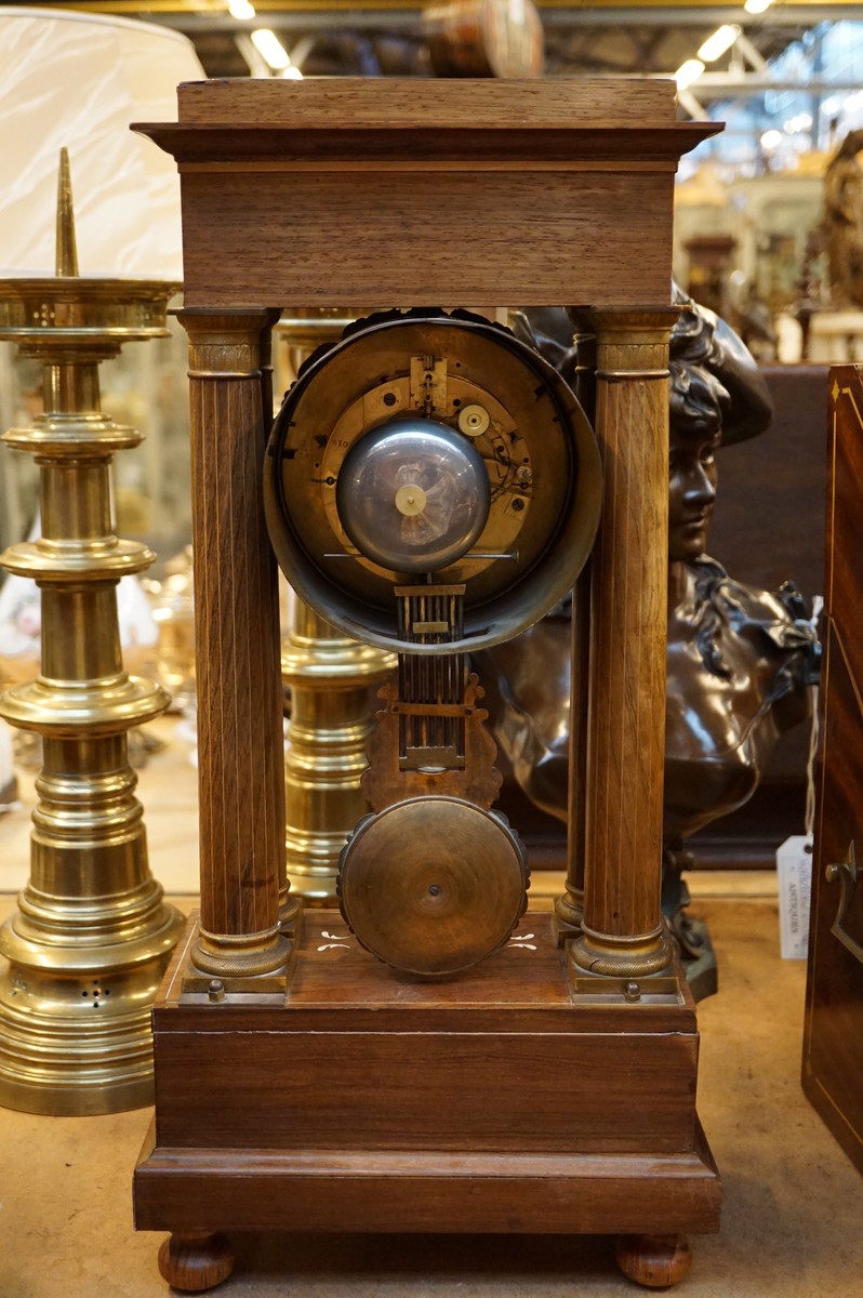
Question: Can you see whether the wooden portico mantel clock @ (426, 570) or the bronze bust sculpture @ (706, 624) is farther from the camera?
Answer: bronze bust sculpture

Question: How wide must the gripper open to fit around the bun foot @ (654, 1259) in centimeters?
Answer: 3.1

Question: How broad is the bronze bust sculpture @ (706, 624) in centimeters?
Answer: 16.6

